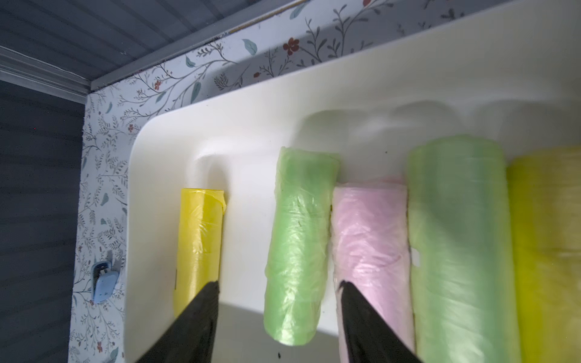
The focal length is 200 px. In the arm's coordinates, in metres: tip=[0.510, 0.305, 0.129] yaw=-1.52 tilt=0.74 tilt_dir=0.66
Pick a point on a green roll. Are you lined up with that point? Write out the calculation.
Green roll: pixel (298, 239)
Going straight down, the gripper lands at: (319, 264)
Gap right in the image ≈ -0.013 m
Gap up in the image ≈ 0.017 m
Image right, in the arm's axes = (cos(yaw), sin(yaw)) = (cos(-1.52), sin(-1.52)) = (0.051, -0.999)
Image up, in the arm's axes = (-sin(yaw), cos(yaw)) = (0.999, 0.051)
Move = gap right * image right + gap up * image up = -0.013 * (0.051, -0.999) + 0.017 * (0.999, 0.051) = (0.016, 0.014) m
New position = tip + move = (0.510, 0.305) + (0.016, 0.014) = (0.526, 0.319) m
Distance to move = sqrt(0.016^2 + 0.014^2) = 0.021 m
Lined up (within 0.02 m)? 0.021 >= 0.02, so no
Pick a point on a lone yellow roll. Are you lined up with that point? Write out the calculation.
Lone yellow roll: pixel (199, 235)
Going straight down, the gripper lands at: (319, 264)
Gap right in the image ≈ -0.129 m
Gap up in the image ≈ 0.010 m
Image right, in the arm's axes = (cos(yaw), sin(yaw)) = (cos(-1.52), sin(-1.52)) = (0.051, -0.999)
Image up, in the arm's axes = (-sin(yaw), cos(yaw)) = (0.999, 0.051)
Move = gap right * image right + gap up * image up = -0.129 * (0.051, -0.999) + 0.010 * (0.999, 0.051) = (0.003, 0.129) m
New position = tip + move = (0.510, 0.305) + (0.003, 0.129) = (0.513, 0.434) m
Distance to move = sqrt(0.003^2 + 0.129^2) = 0.129 m
Lined up (within 0.02 m)? 0.129 >= 0.02, so no
